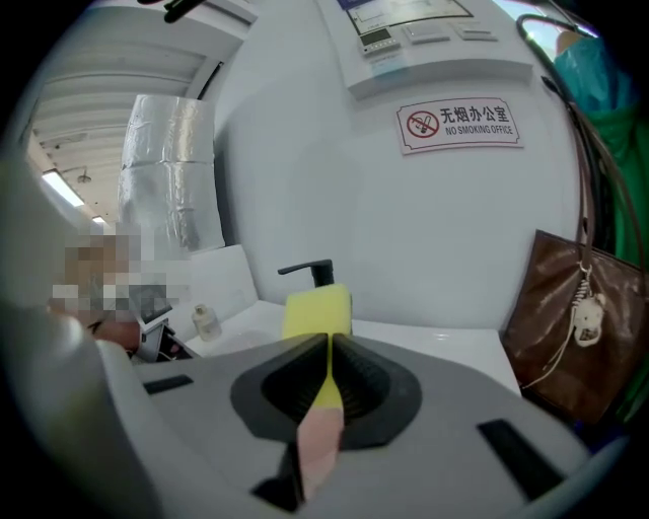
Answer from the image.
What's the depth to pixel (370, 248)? about 33.5 cm
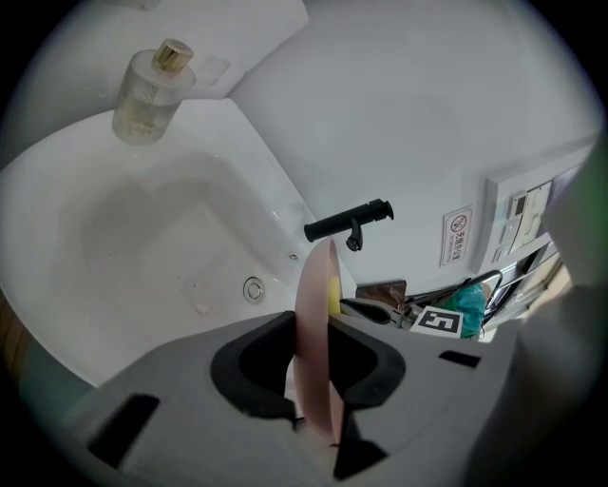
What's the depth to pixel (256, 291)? about 31.8 cm
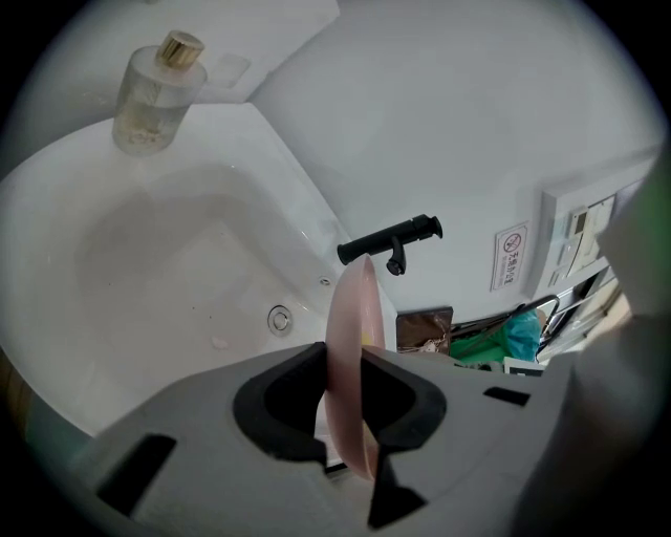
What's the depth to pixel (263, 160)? about 20.5 cm
